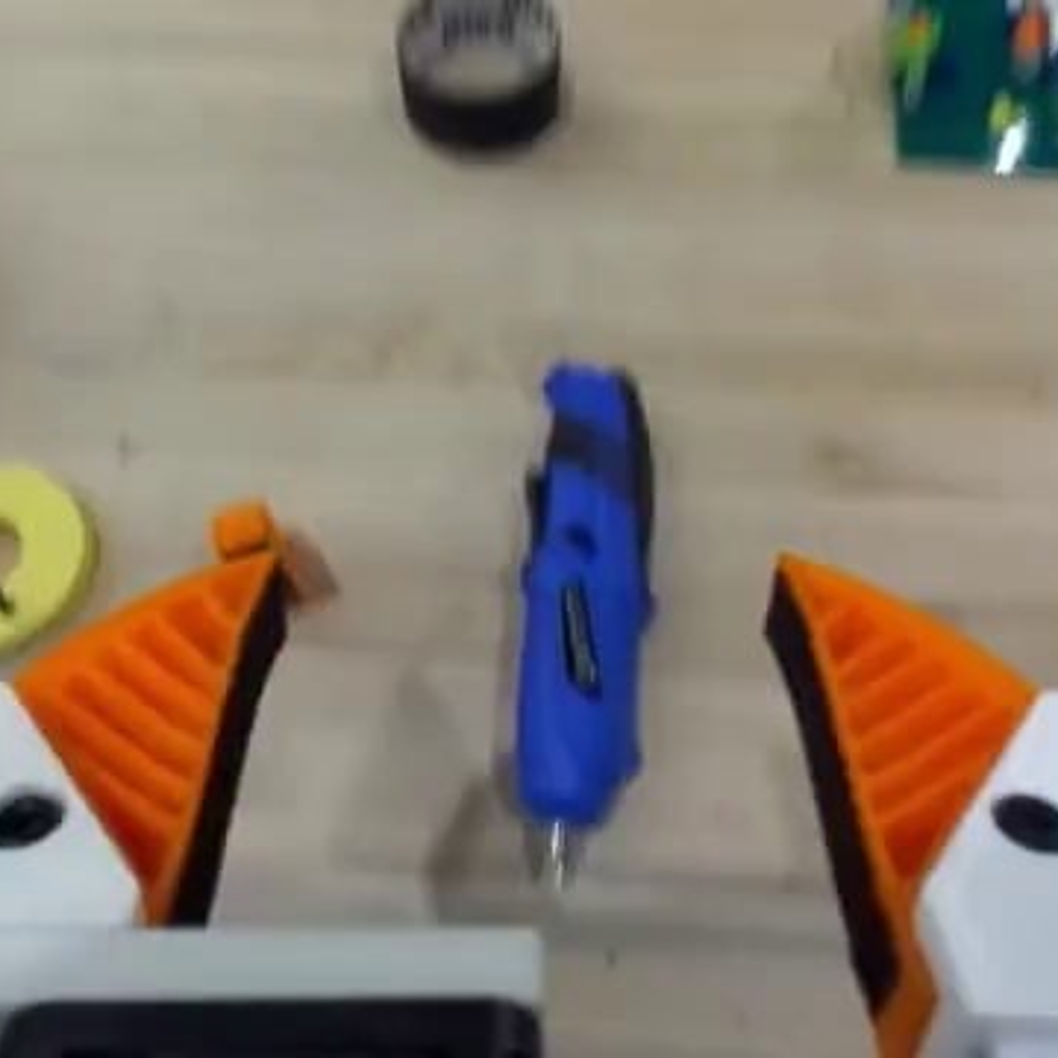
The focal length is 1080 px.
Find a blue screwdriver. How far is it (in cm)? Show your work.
Location: (592, 483)
Opposite edges: (574, 872), (597, 370)
Size in the image = √((597 − 574)² + (872 − 370)²) = 503 px
Real size ≈ 21.2 cm
Distance from the camera = focal length × real size ÷ size in the image = 1080 × 21.2 ÷ 503 = 45.5 cm
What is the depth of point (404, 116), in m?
0.583
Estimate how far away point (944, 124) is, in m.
0.569
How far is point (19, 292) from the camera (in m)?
0.540
